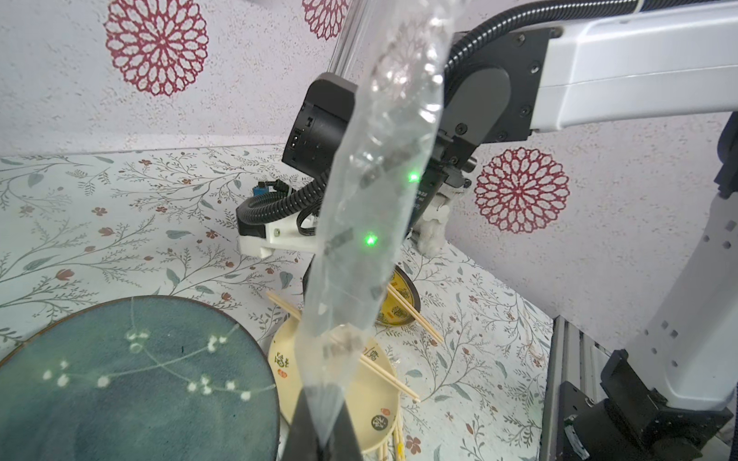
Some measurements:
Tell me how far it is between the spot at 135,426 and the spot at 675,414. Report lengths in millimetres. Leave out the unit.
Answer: 494
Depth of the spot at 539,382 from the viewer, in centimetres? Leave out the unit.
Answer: 51.6
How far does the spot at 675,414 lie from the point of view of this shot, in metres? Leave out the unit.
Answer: 0.349
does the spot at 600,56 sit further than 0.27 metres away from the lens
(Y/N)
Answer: N.
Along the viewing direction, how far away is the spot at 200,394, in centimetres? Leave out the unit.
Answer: 25.6
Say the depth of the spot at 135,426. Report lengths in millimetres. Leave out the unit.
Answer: 218
